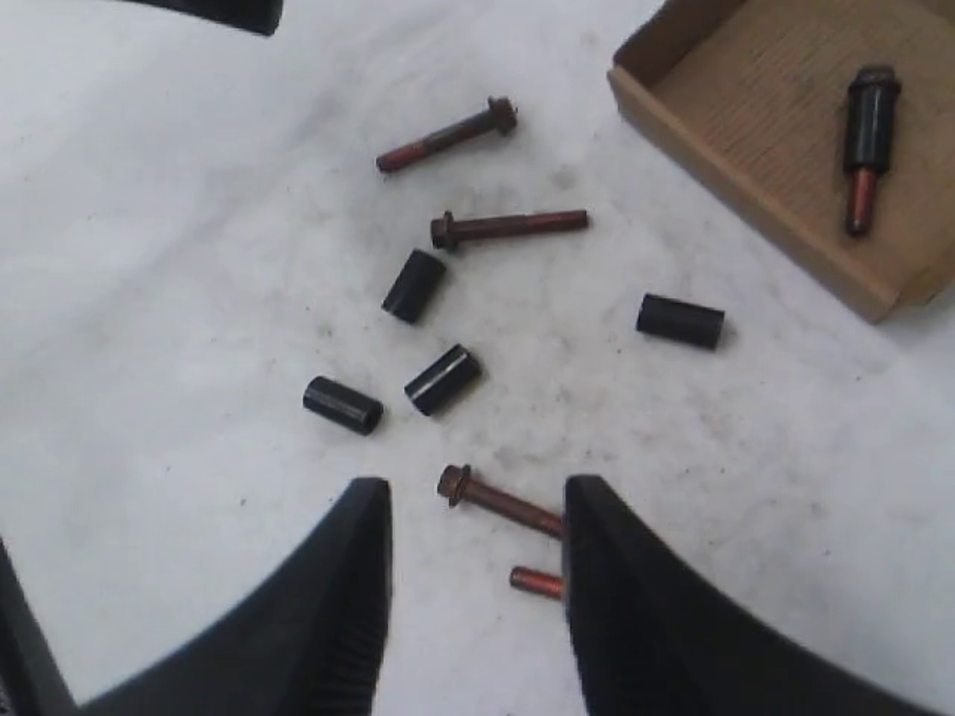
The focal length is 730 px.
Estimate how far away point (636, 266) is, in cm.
33.2
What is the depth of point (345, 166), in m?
0.383
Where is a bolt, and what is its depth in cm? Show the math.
Pixel: (499, 118)
Endpoints: (377, 156), (515, 111)
Size in pixels = sqrt((515 - 377)^2 + (156 - 111)^2) = 145 px
Real size: about 7.6 cm
Distance = focal length * real size / size in pixels = 730 * 7.6 / 145 = 38.3 cm
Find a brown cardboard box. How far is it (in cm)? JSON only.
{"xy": [734, 82], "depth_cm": 34.0}
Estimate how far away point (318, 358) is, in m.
0.361
